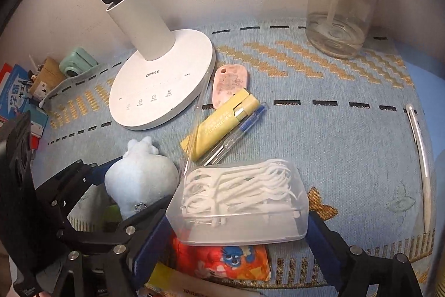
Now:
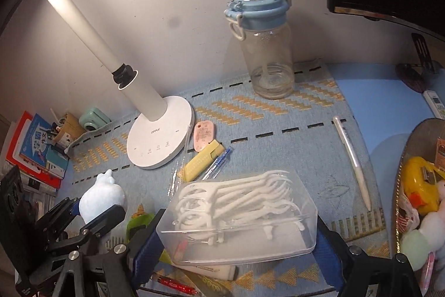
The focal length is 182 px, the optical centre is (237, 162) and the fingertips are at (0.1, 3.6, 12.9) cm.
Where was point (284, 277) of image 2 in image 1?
out of view
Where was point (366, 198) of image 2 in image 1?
[427, 217]
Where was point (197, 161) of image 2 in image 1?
[215, 123]
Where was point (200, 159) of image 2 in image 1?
[219, 121]
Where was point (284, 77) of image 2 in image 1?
[348, 34]
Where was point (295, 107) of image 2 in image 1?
[363, 77]
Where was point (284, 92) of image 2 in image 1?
[347, 54]
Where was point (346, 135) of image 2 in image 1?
[420, 132]
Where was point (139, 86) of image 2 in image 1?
[137, 8]
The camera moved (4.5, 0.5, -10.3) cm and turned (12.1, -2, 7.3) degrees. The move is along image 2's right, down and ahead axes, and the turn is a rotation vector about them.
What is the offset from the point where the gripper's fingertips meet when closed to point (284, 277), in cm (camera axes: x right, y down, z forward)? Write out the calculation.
Same point in image 1: out of view, so can't triangulate
Depth by eye ≈ 18.2 cm
Right of the camera ≈ 5.6 cm
Down from the camera ≈ 13.7 cm
From the fingertips = (right, down, depth) − fingertips = (5.6, 13.7, 18.2) − (0.1, 3.6, 12.9) = (5.5, 10.1, 5.3) cm
Between the fingers? no
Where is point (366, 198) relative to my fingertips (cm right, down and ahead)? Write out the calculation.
Same point in image 1: (427, 217)
Lens distortion: too large to triangulate
Depth by eye ≈ 18.6 cm
Right of the camera ≈ 16.3 cm
Down from the camera ≈ 4.5 cm
From the fingertips = (right, down, depth) − fingertips = (16.3, 4.5, 18.6) − (0.1, 3.6, 12.9) = (16.2, 0.9, 5.7) cm
Between the fingers? no
